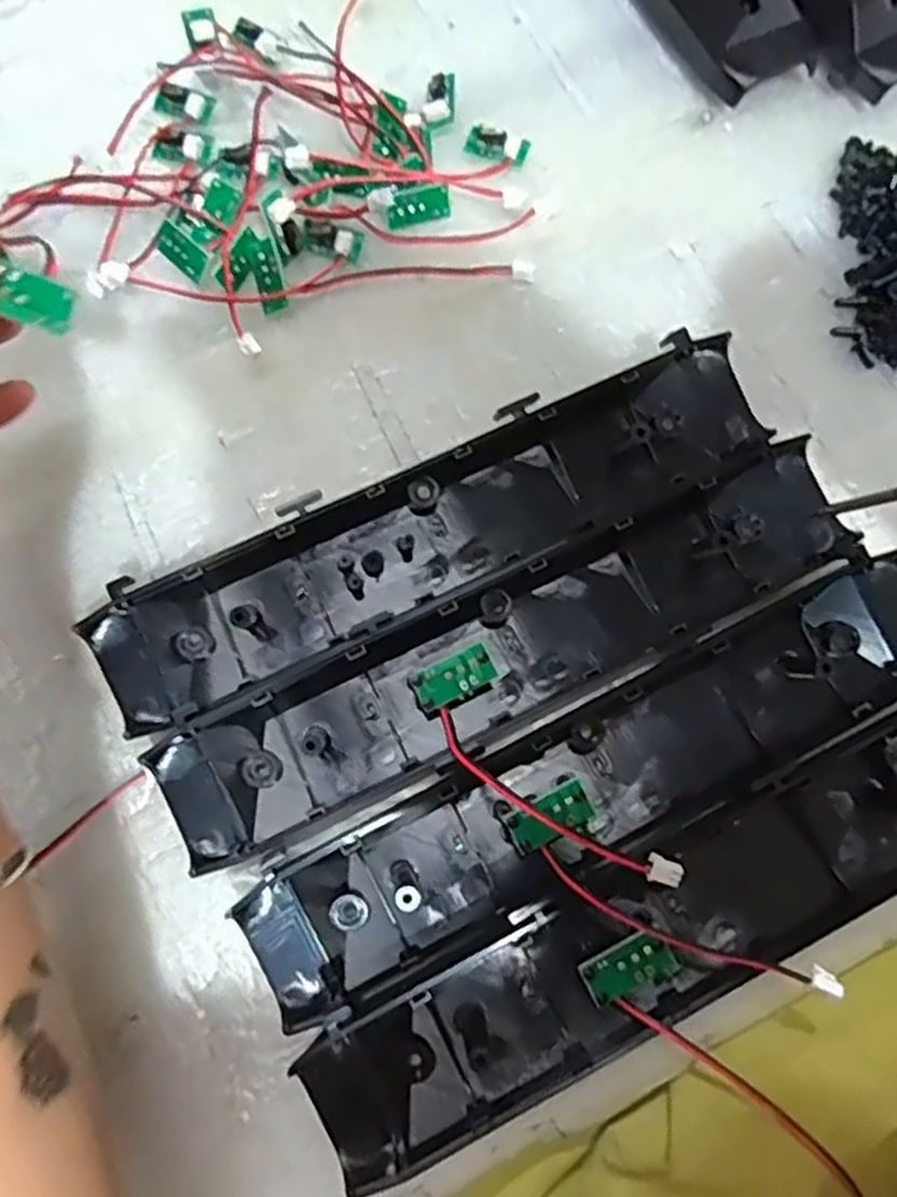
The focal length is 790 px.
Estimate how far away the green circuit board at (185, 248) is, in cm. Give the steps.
Edges: (159, 229), (206, 272)
True size ~ 2.8 cm
Size in pixels = sqrt((206 - 159)**2 + (272 - 229)**2) = 64 px
Depth = focal length * true size / size in pixels = 790 * 2.8 / 64 = 34.6 cm
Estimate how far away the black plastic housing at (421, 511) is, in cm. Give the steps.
Edges: (104, 682), (746, 396)
True size ~ 27.4 cm
Size in pixels = sqrt((746 - 104)**2 + (682 - 396)**2) = 703 px
Depth = focal length * true size / size in pixels = 790 * 27.4 / 703 = 30.8 cm
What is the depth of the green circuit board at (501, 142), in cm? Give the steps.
Edges: (468, 135), (527, 156)
True size ~ 2.9 cm
Size in pixels = sqrt((527 - 468)**2 + (156 - 135)**2) = 63 px
Depth = focal length * true size / size in pixels = 790 * 2.9 / 63 = 36.4 cm
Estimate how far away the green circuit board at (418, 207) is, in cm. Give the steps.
Edges: (385, 212), (450, 198)
True size ~ 3.0 cm
Size in pixels = sqrt((450 - 385)**2 + (212 - 198)**2) = 66 px
Depth = focal length * true size / size in pixels = 790 * 3.0 / 66 = 35.9 cm
